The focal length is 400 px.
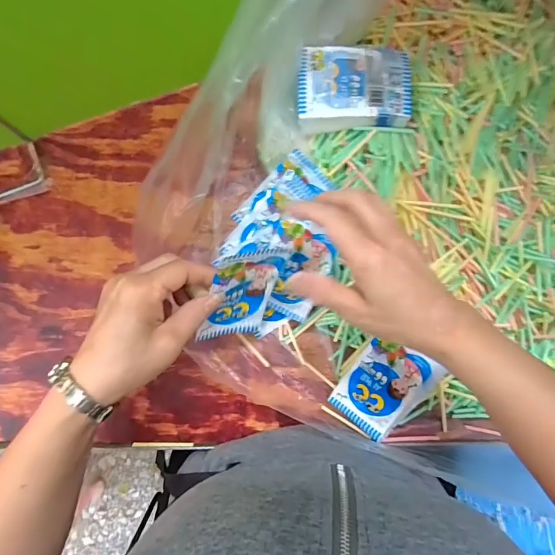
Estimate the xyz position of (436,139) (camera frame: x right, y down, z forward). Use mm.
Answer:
(159, -138, 395)

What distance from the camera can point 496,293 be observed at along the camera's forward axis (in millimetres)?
391

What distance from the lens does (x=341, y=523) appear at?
20.9 centimetres

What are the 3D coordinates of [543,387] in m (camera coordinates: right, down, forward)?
(0.174, 0.072, 0.260)

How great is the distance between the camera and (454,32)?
40.0 centimetres

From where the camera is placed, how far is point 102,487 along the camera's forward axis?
98.0cm

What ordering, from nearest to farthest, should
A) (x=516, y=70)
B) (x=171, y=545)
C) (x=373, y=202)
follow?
(x=171, y=545), (x=373, y=202), (x=516, y=70)

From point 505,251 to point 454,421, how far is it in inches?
7.44

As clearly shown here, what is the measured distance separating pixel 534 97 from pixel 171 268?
0.412m

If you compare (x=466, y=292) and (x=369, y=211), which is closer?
(x=369, y=211)

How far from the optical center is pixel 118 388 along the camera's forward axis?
0.884ft

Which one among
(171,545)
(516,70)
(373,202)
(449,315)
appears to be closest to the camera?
(171,545)

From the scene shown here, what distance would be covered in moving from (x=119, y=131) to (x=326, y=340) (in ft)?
1.066

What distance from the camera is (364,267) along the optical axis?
0.874 feet

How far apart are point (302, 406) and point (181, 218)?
0.231 m

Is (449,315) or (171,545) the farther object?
(449,315)

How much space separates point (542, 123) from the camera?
413mm

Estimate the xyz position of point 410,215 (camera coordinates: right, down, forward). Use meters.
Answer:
(0.135, -0.062, 0.400)

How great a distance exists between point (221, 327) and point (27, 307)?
0.727 ft

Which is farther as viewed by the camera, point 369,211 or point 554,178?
point 554,178

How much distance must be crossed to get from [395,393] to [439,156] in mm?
242

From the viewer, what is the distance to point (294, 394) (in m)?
0.423

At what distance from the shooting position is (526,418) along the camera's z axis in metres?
0.253
